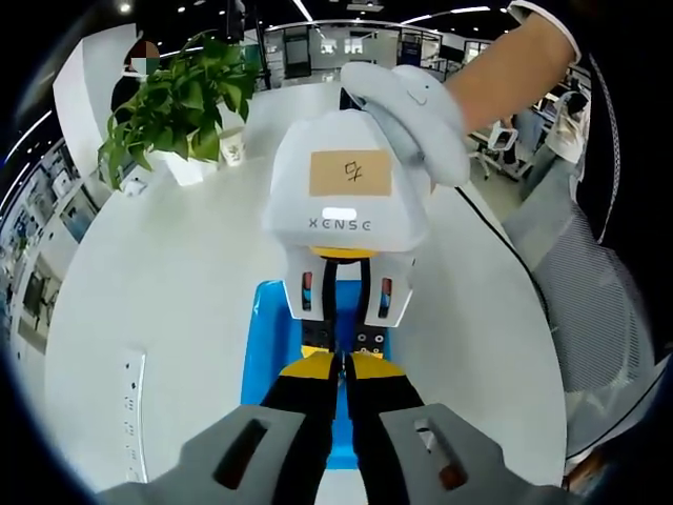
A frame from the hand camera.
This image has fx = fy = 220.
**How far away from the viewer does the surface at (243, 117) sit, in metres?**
0.401 metres

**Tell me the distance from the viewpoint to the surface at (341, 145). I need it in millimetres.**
66 millimetres

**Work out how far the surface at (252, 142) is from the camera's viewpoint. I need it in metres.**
0.542 metres

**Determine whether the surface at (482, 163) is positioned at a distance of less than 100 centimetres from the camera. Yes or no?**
No

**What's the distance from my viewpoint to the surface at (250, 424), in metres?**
0.046 metres

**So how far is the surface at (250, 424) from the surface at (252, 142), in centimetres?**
65.7 centimetres

